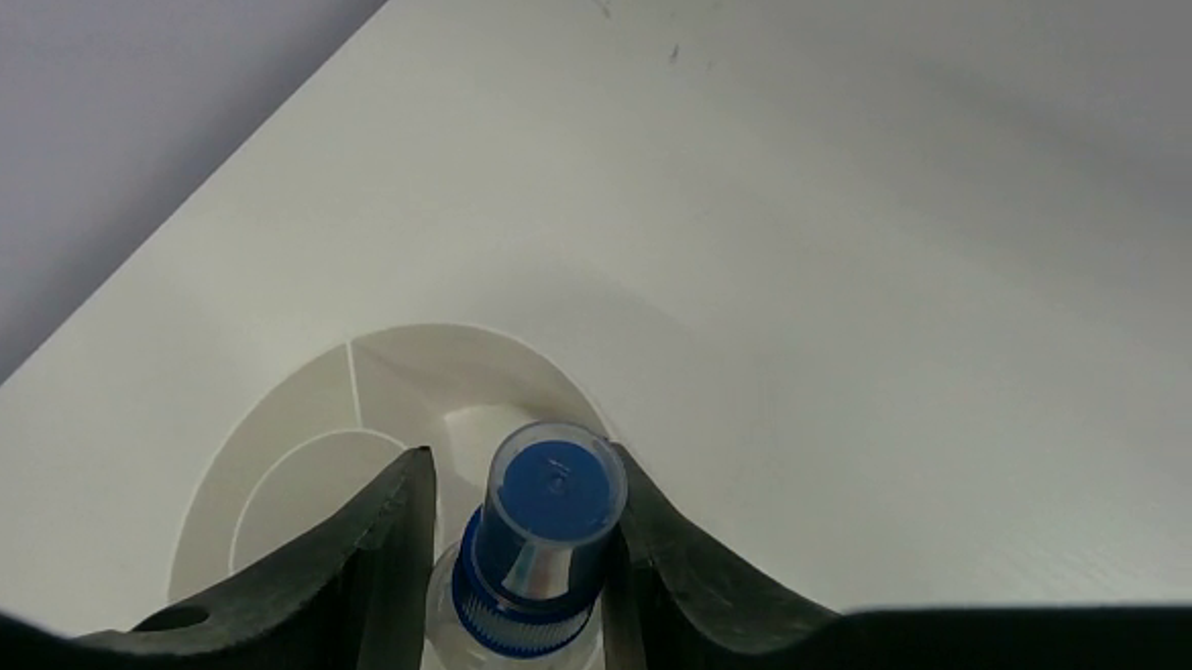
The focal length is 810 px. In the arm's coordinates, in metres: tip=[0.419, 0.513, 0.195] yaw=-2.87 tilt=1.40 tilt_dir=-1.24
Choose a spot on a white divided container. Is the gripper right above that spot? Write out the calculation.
White divided container: at (443, 385)
Spot straight below the gripper: (672, 624)
Gap right in the picture ≈ -0.053 m
Gap up in the picture ≈ 0.063 m
Picture right, in the arm's axes = (cos(yaw), sin(yaw)) = (cos(-2.87), sin(-2.87)) = (-0.963, -0.268)
Picture up, in the arm's axes = (-sin(yaw), cos(yaw)) = (0.268, -0.963)
Move = gap right × picture right + gap up × picture up = -0.053 × (-0.963, -0.268) + 0.063 × (0.268, -0.963) = (0.068, -0.046) m
New position = tip + move = (0.419, 0.513) + (0.068, -0.046) = (0.487, 0.467) m
Distance to move = √(0.068² + (-0.046)²) = 0.082 m
Lined up (within 0.02 m)? 0.082 ≥ 0.02, so no
